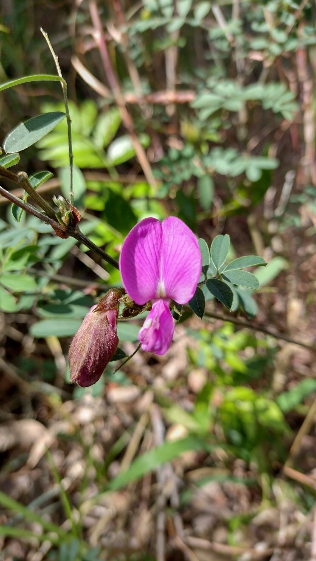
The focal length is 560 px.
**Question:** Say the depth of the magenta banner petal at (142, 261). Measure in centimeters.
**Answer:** About 13 centimeters.

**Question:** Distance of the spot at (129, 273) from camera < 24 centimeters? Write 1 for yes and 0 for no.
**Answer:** 1

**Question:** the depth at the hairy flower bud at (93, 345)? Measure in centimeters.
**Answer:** About 12 centimeters.

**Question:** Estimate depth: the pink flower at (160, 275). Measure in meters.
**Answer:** About 0.13 meters.

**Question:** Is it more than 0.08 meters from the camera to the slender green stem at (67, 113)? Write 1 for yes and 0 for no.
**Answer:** 1

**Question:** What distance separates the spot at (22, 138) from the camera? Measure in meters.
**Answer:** About 0.13 meters.

